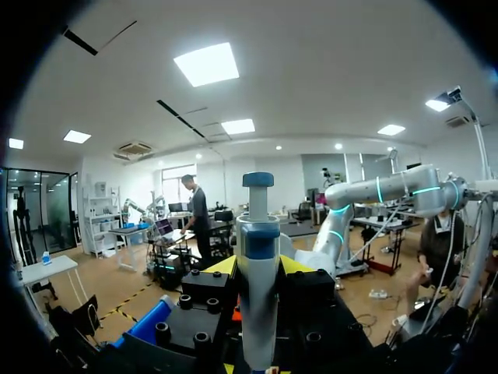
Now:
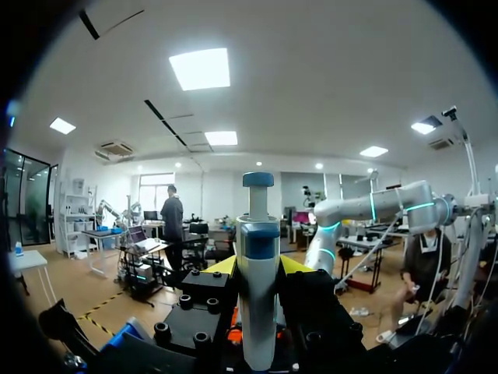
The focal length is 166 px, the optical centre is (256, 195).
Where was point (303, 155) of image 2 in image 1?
[321, 136]
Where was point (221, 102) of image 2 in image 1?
[233, 93]
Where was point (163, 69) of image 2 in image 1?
[170, 70]
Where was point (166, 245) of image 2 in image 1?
[192, 234]
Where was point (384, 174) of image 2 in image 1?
[404, 152]
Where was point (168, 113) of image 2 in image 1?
[182, 109]
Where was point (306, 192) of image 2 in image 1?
[325, 174]
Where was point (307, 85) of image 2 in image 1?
[316, 68]
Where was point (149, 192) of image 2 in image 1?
[172, 184]
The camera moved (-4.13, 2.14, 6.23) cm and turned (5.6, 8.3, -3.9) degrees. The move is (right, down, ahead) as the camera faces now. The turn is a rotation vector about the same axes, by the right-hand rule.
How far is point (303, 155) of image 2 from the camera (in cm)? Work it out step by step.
In image 1: (321, 136)
Lens distortion: too large to triangulate
Depth by eye: about 400.7 cm
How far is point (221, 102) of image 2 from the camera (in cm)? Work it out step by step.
In image 1: (233, 93)
Lens distortion: too large to triangulate
Depth by eye: about 195.7 cm
